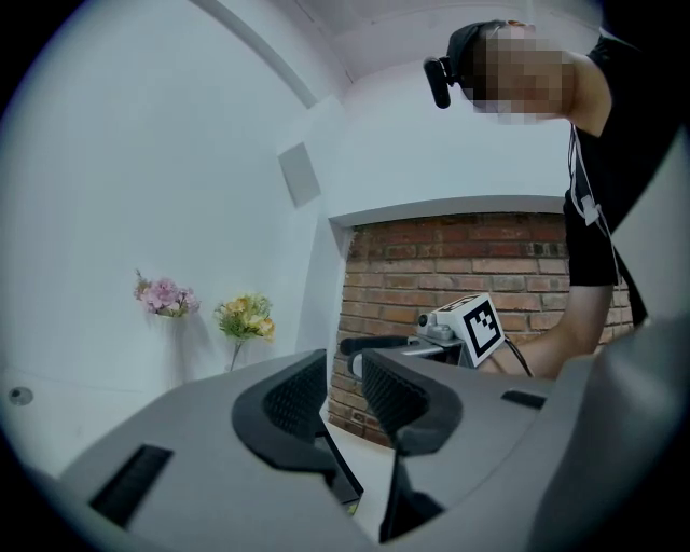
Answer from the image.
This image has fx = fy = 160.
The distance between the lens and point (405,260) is 56.7 cm.
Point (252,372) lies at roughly 7.2 cm from the camera.
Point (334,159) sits 63.3 cm from the camera.
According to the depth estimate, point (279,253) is 58.4 cm from the camera.
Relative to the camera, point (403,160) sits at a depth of 50.2 cm.
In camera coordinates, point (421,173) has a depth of 45.7 cm.
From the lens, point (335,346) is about 61.3 cm away.
